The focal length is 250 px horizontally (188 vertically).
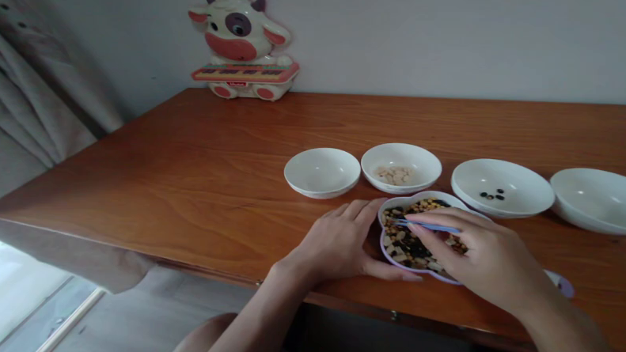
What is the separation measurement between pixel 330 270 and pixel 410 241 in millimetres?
110

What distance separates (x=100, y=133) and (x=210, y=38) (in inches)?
16.35

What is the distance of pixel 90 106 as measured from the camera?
587 mm

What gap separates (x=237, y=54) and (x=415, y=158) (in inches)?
21.77

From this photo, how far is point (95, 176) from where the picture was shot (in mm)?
534

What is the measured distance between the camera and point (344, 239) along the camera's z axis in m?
0.296

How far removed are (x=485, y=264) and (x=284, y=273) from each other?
19.8 centimetres

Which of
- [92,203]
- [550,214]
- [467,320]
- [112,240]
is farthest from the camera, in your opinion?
[92,203]

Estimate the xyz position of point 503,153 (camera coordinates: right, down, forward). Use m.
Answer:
(0.352, -0.054, 0.429)

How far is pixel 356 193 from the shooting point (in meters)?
0.404

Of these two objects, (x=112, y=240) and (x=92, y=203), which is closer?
(x=112, y=240)

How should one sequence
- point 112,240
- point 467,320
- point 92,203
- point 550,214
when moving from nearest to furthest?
point 467,320
point 550,214
point 112,240
point 92,203

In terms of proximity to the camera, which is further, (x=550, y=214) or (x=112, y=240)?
(x=112, y=240)

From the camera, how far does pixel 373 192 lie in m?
0.400

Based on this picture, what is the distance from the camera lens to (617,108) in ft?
1.529

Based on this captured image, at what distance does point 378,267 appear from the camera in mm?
292

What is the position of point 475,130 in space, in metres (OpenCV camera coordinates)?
(0.337, -0.125, 0.477)

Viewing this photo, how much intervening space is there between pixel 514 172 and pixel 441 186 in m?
0.104

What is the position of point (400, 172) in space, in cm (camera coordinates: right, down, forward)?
(14.9, -0.8, 40.9)

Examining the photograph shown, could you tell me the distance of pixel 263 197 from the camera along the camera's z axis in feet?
1.403

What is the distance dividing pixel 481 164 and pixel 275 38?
56.9cm

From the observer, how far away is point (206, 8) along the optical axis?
515mm
